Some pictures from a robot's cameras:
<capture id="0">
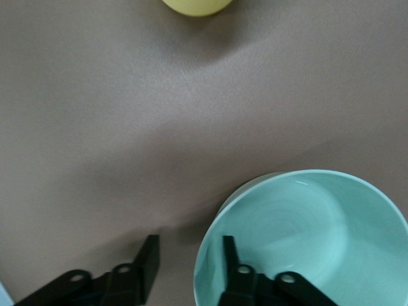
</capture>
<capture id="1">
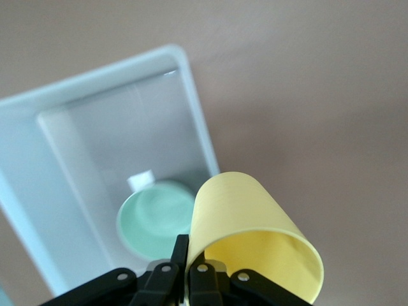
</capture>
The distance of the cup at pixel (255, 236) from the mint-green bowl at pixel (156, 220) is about 22.5 cm.
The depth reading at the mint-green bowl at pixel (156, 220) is 39.0 cm.
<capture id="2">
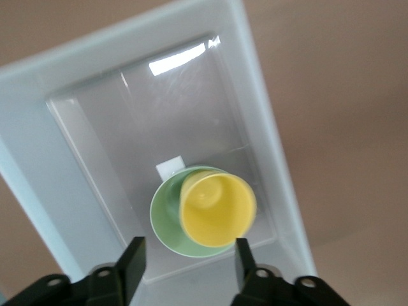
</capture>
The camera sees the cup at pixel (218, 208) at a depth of 30.9 cm.
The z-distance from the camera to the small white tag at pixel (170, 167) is 32.8 cm.
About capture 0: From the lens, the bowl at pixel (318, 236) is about 16.7 cm away.
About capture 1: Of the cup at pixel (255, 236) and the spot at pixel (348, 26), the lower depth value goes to the cup at pixel (255, 236).
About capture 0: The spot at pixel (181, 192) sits 16.1 cm from the camera.
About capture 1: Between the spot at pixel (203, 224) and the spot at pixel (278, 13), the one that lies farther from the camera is the spot at pixel (278, 13).
